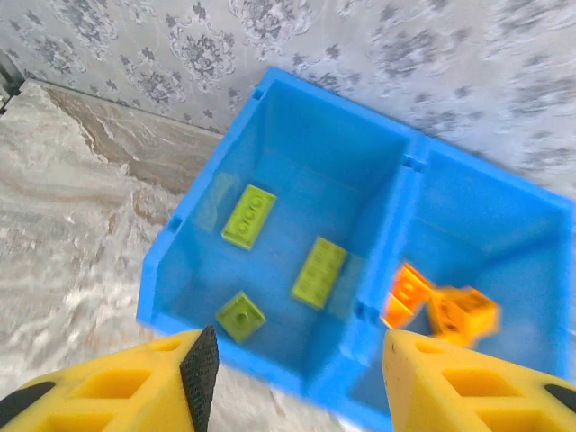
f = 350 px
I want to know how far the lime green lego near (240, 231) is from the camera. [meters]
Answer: 0.358
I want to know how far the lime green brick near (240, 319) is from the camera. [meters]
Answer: 0.313
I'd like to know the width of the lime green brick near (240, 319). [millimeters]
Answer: 33
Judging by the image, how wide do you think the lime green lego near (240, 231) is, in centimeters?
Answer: 3.2
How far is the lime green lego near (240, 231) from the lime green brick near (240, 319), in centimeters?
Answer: 8.8
